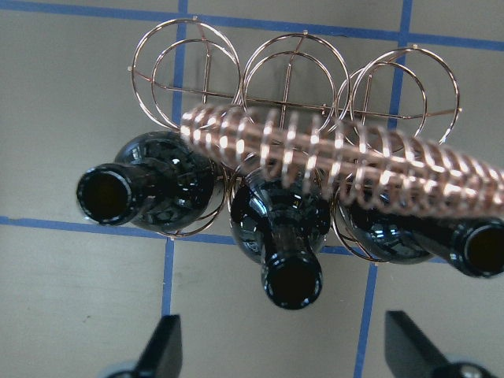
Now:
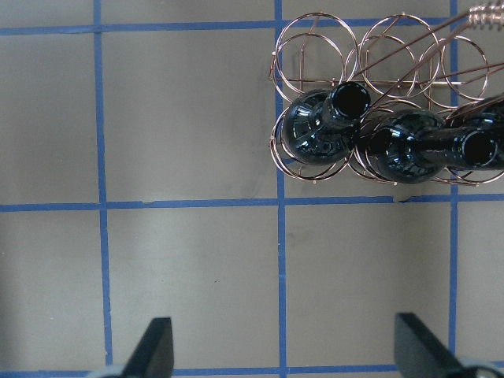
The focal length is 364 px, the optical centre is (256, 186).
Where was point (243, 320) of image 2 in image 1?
[118, 361]
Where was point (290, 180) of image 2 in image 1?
hidden
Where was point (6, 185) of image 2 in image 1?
out of view
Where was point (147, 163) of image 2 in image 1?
[15, 173]
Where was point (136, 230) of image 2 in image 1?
[0, 249]
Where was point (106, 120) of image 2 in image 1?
out of view
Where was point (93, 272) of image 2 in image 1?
out of view
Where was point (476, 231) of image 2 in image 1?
[396, 294]
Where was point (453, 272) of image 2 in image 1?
[363, 336]
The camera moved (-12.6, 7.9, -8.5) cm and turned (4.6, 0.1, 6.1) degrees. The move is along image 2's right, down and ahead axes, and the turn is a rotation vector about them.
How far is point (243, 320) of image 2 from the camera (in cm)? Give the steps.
Match in image 1: (118, 361)
Lens distortion: small
Corrected for the turn = (118, 361) rotated by (-4.6, -0.1, -6.1) degrees = (133, 413)
Parallax in x = 133 - 243 = -110 px
Pixels from centre = 133 - 256 = -123 px
Depth = (focal length * move right - pixels from centre * move ahead) / parallax = (364 * (-12.6) - (-123) * (-8.5)) / (-110) = (-4586.4 - 1045.5) / (-110) = -5631.9 / (-110) = 51.2 cm
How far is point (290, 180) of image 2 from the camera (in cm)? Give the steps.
Match in image 1: hidden, so can't triangulate
Estimated depth ~ 49.8 cm
